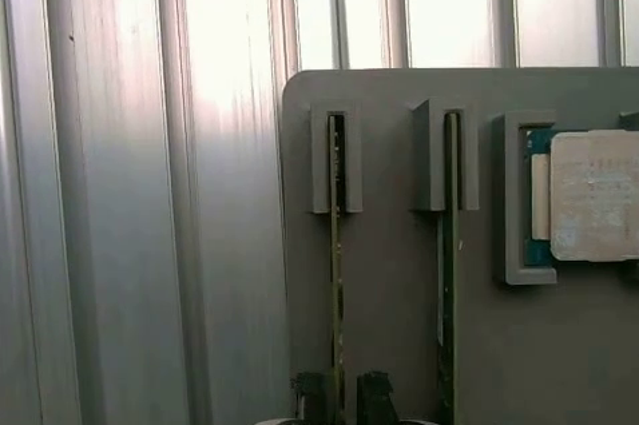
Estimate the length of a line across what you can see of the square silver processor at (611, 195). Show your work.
Real size ≈ 4.3 cm
Opposite edges: (611, 130), (611, 259)
Apparent size = 259 − 130 = 129 px
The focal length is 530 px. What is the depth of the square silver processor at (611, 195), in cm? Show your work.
Depth = focal length × real size / apparent size = 530 × 4.3 / 129 = 17.7 cm
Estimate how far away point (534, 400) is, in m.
0.189
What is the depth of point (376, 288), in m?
0.186
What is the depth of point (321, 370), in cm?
18.8
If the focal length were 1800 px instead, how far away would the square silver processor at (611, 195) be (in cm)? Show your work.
Depth = focal length × real size / apparent size = 1800 × 4.3 / 129 = 60.0 cm
